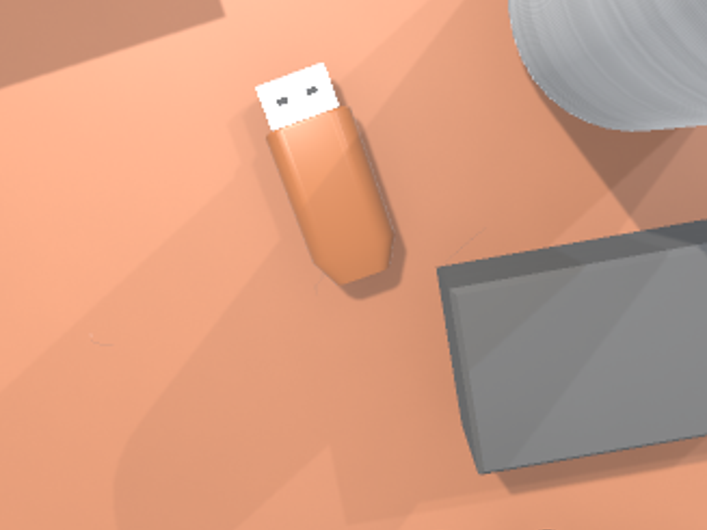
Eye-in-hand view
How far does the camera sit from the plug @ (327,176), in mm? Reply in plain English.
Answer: The plug @ (327,176) has a depth from the camera of 125 mm.
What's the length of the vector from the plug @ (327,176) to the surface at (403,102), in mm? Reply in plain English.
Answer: The Euclidean distance from the plug @ (327,176) to the surface at (403,102) measures 23 mm.
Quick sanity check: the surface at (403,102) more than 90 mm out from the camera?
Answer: yes
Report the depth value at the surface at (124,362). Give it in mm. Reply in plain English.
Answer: Seen from the camera, the surface at (124,362) lies at a depth of 142 mm.
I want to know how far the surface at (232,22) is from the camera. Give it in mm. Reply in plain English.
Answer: The surface at (232,22) sits 129 mm from the camera.
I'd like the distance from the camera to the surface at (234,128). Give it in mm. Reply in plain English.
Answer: The camera sees the surface at (234,128) at a depth of 133 mm.
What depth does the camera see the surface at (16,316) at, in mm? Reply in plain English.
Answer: The photo places the surface at (16,316) at a depth of 141 mm.
